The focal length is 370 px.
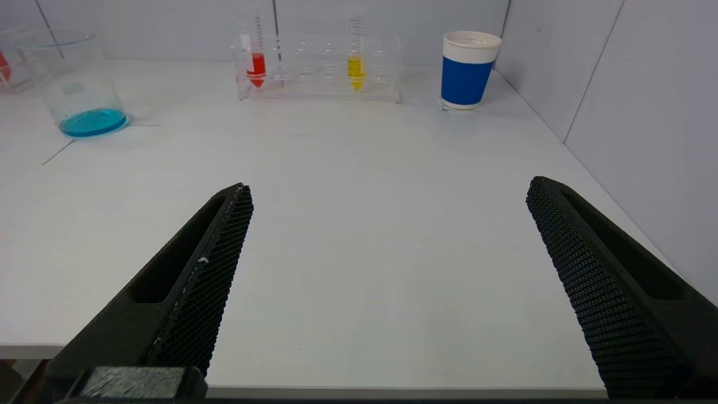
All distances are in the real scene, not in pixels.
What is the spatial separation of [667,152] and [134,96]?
2.127 ft

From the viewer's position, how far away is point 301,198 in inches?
13.90

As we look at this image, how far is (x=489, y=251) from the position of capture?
0.303 m

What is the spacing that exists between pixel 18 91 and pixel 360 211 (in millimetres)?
574

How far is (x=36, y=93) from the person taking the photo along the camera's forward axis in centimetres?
53.3

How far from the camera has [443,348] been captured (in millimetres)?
233

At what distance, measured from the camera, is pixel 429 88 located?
0.590 m

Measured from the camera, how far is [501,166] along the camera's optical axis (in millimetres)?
407

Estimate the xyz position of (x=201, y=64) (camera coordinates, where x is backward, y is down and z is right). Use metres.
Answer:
(-0.652, -0.255, -0.288)

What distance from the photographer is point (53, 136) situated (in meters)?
0.436

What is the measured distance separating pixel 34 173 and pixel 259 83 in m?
0.289

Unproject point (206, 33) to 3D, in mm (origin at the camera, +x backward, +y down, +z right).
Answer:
(-646, -308, -276)

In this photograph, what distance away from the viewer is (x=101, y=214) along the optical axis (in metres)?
0.328

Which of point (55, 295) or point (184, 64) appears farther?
point (184, 64)

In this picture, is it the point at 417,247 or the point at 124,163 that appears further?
the point at 124,163

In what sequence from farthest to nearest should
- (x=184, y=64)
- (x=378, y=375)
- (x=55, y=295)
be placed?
1. (x=184, y=64)
2. (x=55, y=295)
3. (x=378, y=375)

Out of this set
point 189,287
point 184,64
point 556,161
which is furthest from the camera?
point 184,64

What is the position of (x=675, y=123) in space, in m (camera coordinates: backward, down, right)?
(-0.298, -0.068, 0.258)

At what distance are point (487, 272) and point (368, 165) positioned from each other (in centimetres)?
17.7

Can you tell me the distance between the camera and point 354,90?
1.772ft

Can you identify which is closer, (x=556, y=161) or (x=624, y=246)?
(x=624, y=246)

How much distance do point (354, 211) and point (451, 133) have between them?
20.2 centimetres

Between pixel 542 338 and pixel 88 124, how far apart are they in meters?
0.518
